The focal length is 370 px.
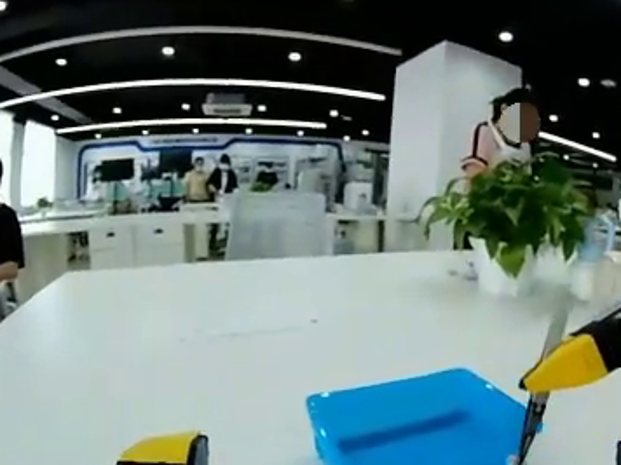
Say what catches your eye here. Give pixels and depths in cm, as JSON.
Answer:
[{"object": "blue container", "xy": [414, 441], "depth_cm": 29.1}, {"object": "tweezers", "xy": [529, 420], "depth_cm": 16.9}]

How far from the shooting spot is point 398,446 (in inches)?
11.23

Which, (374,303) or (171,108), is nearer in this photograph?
(374,303)

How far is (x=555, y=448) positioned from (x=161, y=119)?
582.3cm

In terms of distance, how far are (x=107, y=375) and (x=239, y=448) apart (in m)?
0.24

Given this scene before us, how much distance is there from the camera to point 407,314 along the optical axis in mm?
655

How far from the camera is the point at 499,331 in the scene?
21.49 inches

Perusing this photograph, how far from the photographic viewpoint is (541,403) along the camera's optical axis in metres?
0.17

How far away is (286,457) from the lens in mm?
286

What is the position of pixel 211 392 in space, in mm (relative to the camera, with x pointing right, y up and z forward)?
(-126, -181, 397)

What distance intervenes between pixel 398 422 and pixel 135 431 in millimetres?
273

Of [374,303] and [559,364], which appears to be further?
[374,303]

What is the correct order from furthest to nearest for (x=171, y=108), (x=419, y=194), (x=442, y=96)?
(x=171, y=108) → (x=419, y=194) → (x=442, y=96)

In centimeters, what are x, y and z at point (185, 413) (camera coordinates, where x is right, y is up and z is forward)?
(-14.8, -18.8, 35.3)

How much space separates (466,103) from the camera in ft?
9.56

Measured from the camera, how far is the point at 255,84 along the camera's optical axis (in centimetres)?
457.5

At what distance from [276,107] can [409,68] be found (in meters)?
2.21

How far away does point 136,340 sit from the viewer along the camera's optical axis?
0.54 metres
